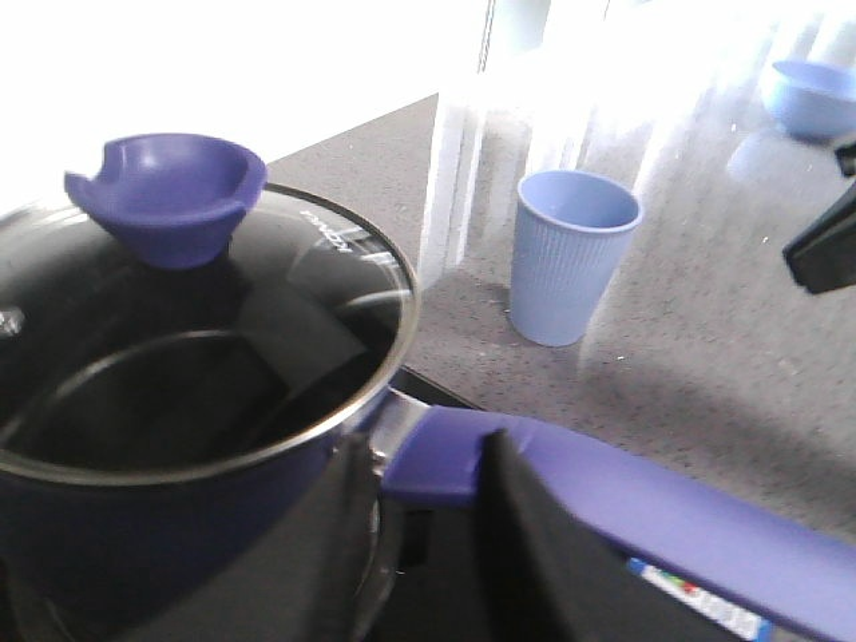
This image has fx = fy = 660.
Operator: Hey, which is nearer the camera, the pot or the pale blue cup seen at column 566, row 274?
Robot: pot
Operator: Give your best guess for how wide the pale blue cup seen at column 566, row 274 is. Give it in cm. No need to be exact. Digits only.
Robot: 7
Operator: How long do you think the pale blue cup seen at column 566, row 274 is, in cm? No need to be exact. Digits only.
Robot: 12
